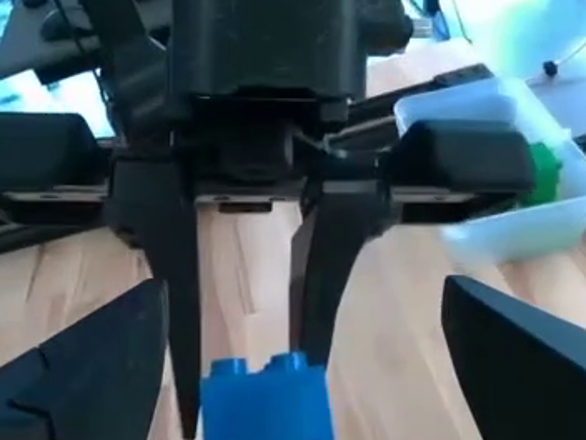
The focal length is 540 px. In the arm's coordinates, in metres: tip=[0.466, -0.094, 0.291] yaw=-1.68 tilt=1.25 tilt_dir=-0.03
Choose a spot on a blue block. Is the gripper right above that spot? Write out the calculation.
Blue block: at (267, 407)
Going straight down, the gripper lands: below the picture
Offset right in the picture ≈ -0.018 m
Offset up in the picture ≈ 0.001 m
Picture right, in the arm's axes = (cos(yaw), sin(yaw)) = (cos(-1.68), sin(-1.68)) = (-0.109, -0.994)
Picture up, in the arm's axes = (-sin(yaw), cos(yaw)) = (0.994, -0.109)
Move = offset right · picture right + offset up · picture up = -0.018 · (-0.109, -0.994) + 0.001 · (0.994, -0.109) = (0.003, 0.018) m
Goal = tip + move = (0.466, -0.094) + (0.003, 0.018) = (0.469, -0.076) m
Distance to move = √(0.003² + 0.018²) = 0.018 m
Lined up (within 0.02 m)? 0.018 < 0.02, so yes
